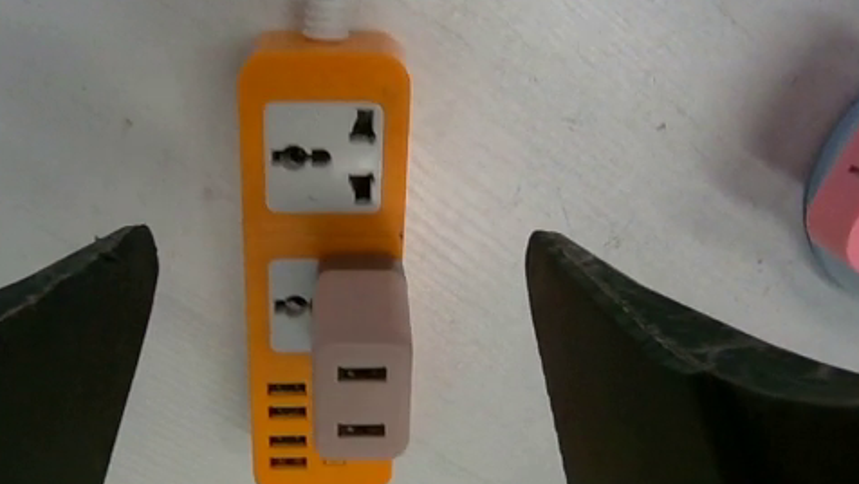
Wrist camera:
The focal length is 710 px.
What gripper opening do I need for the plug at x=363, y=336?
0.025 m
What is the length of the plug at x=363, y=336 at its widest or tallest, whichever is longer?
0.055 m
